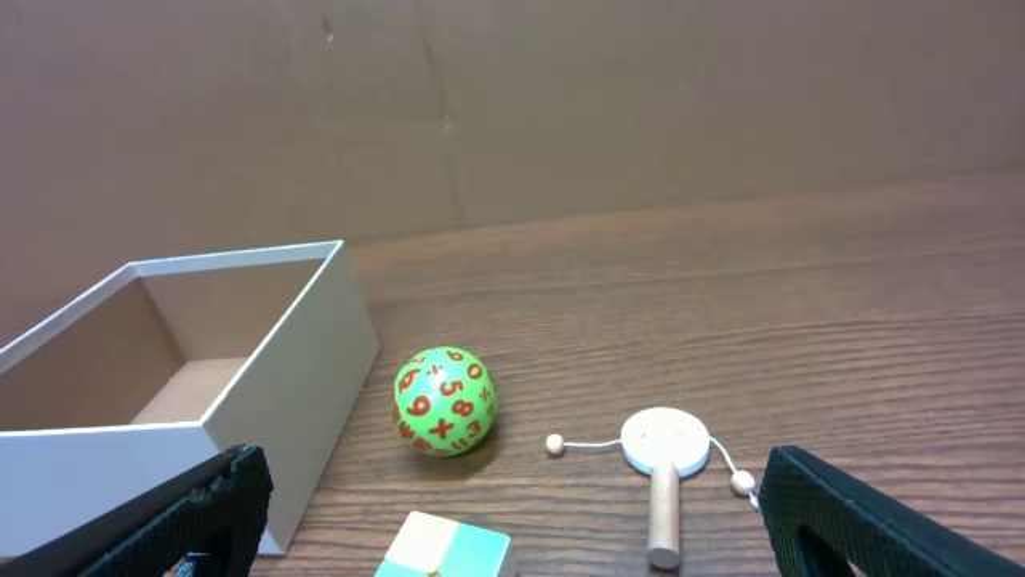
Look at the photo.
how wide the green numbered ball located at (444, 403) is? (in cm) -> Close to 6.2 cm.
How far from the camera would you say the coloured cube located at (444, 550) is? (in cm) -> It's 22.0 cm away.
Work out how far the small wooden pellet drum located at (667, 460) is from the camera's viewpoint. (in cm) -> Close to 28.9 cm.
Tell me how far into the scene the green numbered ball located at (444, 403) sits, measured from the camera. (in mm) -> Approximately 295 mm.
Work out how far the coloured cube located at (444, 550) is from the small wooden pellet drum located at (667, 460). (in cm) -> Straight line: 13.6 cm.
